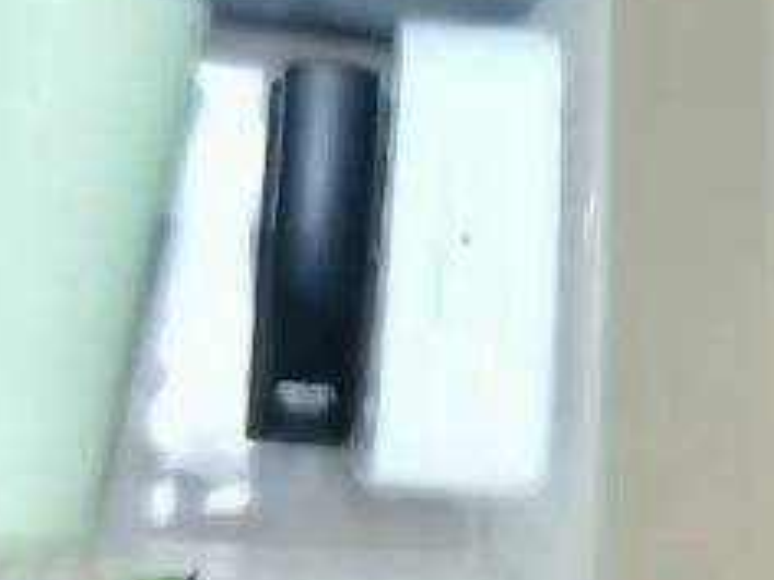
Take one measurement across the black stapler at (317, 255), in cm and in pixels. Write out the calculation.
Actual size ~ 11.0 cm
Opposite edges: (303, 441), (333, 65)
Size in the image = sqrt((333 - 303)**2 + (441 - 65)**2) = 377 px
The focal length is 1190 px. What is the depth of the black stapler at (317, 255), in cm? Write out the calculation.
Depth = focal length * actual size / size in the image = 1190 * 11.0 / 377 = 34.7 cm
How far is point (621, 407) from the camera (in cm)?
40.0
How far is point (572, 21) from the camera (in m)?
0.346
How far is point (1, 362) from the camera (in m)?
0.297
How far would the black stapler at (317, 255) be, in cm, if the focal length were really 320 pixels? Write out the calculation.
Depth = focal length * actual size / size in the image = 320 * 11.0 / 377 = 9.3 cm
